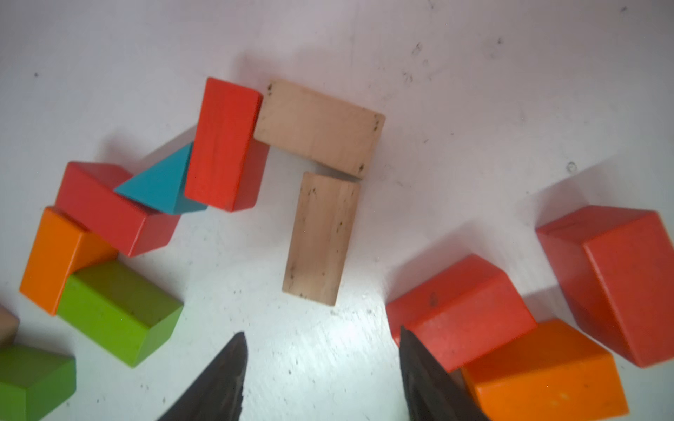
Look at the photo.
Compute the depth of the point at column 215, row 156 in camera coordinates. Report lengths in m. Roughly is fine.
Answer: Around 0.12 metres
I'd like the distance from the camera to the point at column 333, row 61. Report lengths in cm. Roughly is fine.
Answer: Around 14 centimetres
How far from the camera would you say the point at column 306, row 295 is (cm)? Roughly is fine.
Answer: Around 12 centimetres
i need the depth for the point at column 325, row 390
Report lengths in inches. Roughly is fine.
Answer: Around 6 inches
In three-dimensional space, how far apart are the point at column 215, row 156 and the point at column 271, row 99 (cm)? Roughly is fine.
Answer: Around 4 centimetres
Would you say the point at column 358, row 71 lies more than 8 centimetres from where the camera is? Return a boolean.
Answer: True
